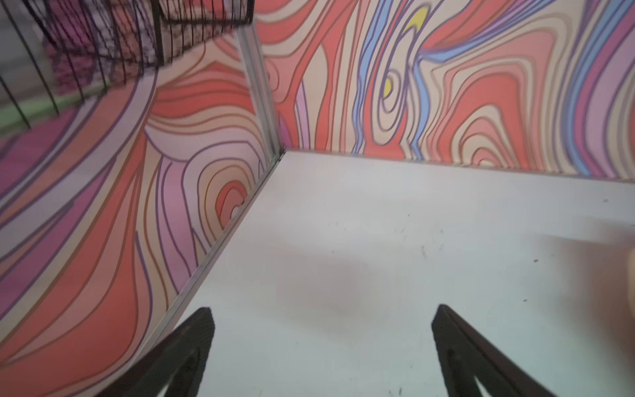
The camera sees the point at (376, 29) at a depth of 39 cm.
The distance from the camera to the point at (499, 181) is 41 cm.
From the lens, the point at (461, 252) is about 32 cm away.
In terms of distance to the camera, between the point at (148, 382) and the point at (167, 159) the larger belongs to the point at (167, 159).
